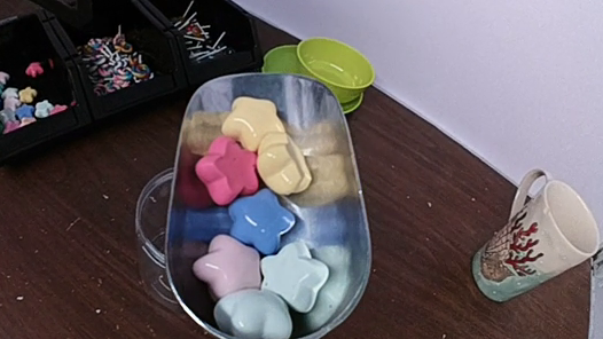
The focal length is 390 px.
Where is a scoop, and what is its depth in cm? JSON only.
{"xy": [329, 211], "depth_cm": 12.9}
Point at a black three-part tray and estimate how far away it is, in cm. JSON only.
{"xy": [13, 42], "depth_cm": 40.2}
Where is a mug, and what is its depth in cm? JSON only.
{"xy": [548, 235], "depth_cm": 30.0}
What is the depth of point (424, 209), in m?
0.456
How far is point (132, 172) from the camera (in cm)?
38.8
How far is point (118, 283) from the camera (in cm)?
31.2
